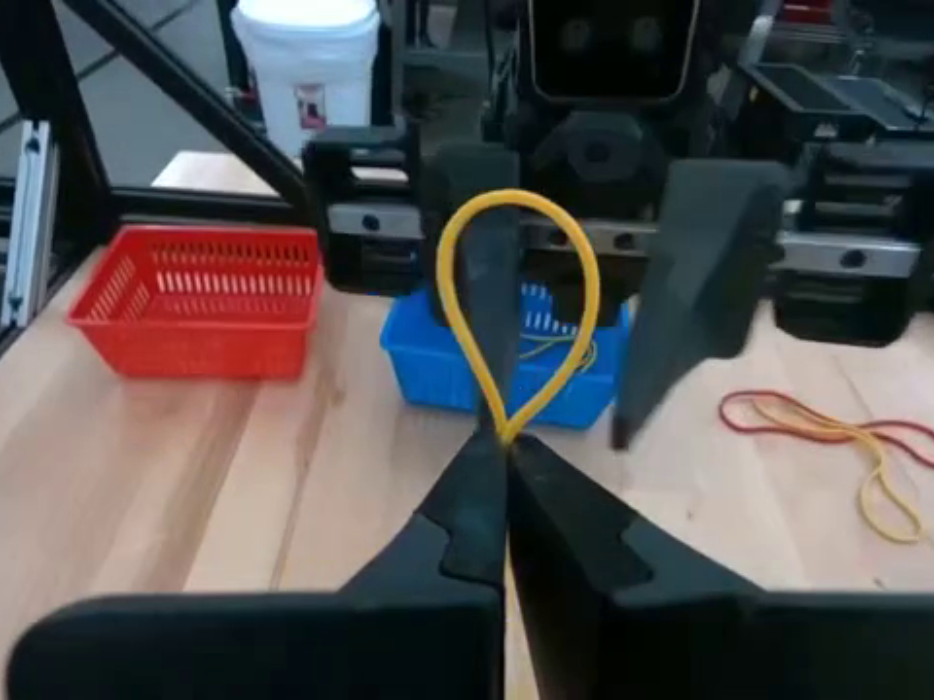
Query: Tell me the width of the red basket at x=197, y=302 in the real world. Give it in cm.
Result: 16.1 cm
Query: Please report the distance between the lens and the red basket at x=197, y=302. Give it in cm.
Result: 48.1 cm
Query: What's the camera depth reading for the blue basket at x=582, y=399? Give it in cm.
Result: 38.2 cm
